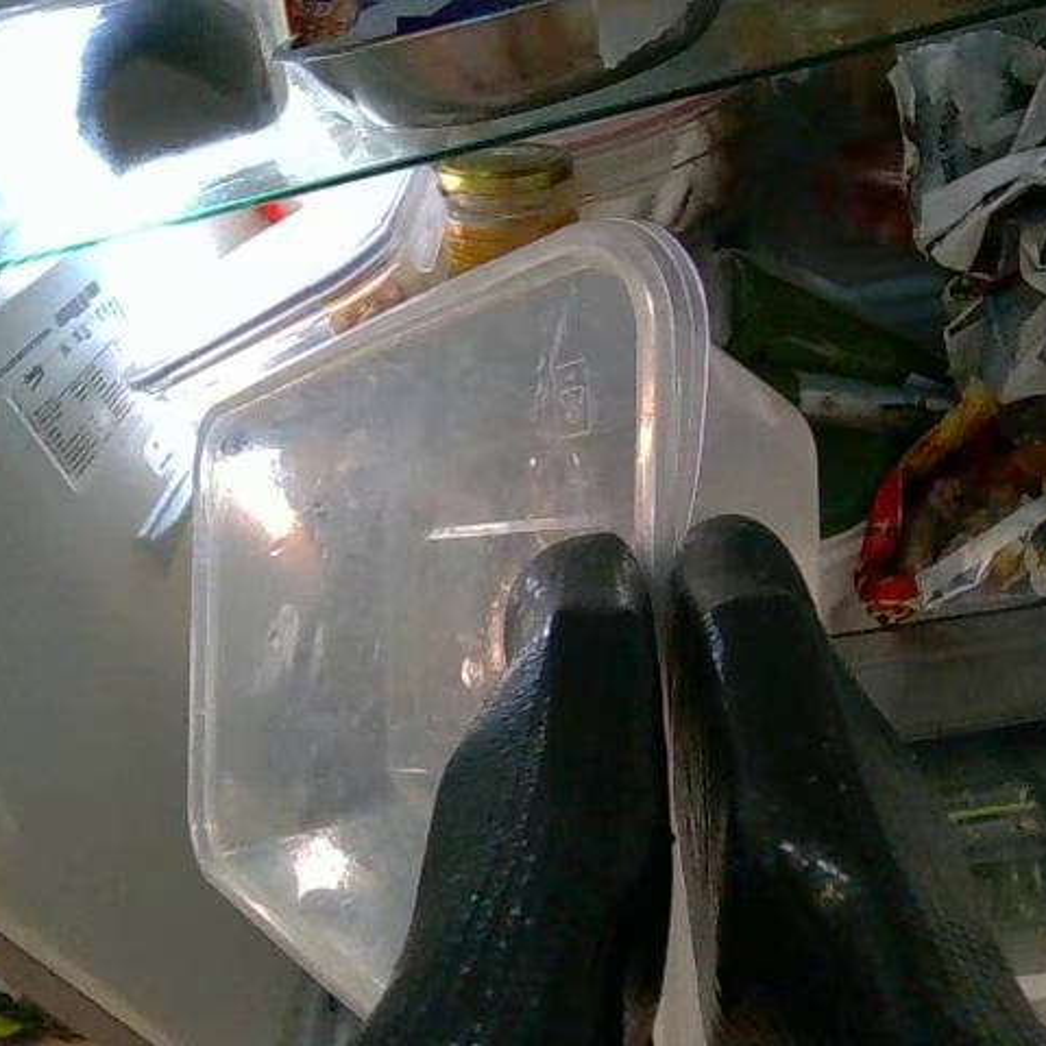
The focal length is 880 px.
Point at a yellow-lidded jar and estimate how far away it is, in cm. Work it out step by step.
Location: (506, 195)
Opposite edges: (447, 217), (571, 186)
Apparent size = sqrt((571 - 447)**2 + (217 - 186)**2) = 128 px
Actual size ~ 5.9 cm
Depth = focal length * actual size / apparent size = 880 * 5.9 / 128 = 40.6 cm
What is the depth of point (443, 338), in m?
0.141
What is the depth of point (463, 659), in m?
0.169
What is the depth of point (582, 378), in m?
0.133
